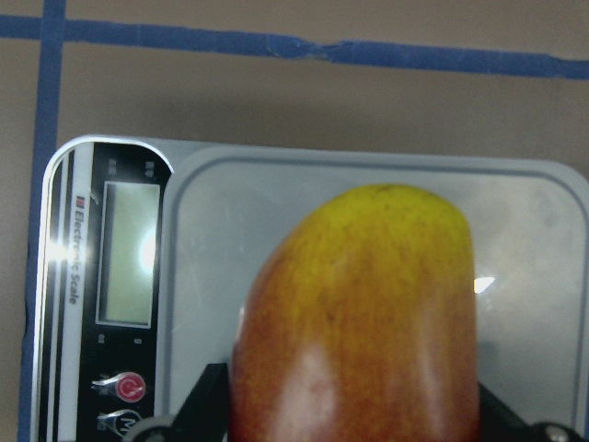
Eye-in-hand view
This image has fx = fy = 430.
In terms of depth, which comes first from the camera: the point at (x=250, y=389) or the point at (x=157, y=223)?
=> point at (x=250, y=389)
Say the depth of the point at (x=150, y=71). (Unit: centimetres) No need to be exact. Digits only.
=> 18
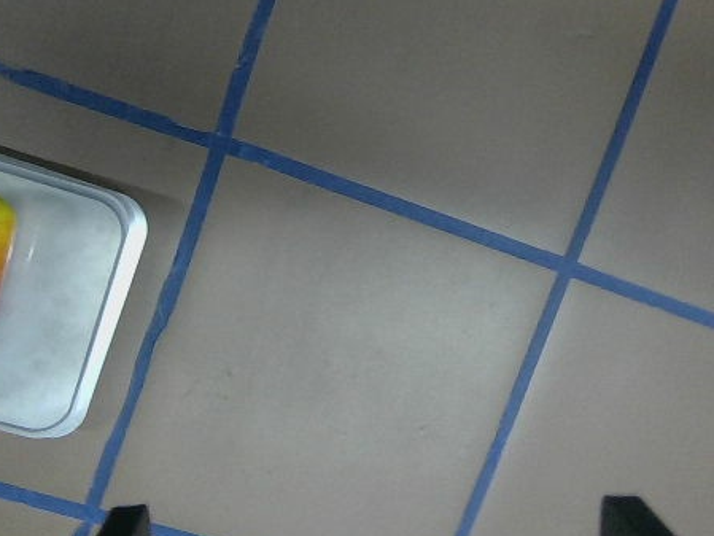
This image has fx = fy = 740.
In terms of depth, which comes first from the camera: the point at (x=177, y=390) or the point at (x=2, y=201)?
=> point at (x=2, y=201)
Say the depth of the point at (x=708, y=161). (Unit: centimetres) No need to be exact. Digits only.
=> 50
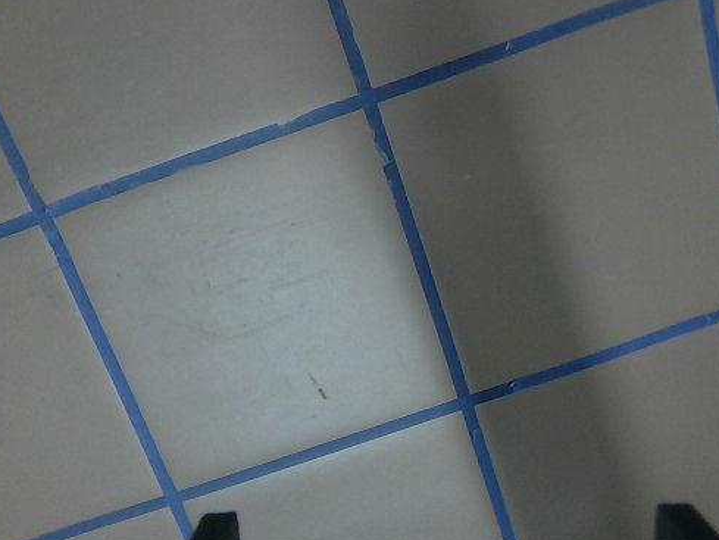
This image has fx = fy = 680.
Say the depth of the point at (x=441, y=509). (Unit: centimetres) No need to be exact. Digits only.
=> 50
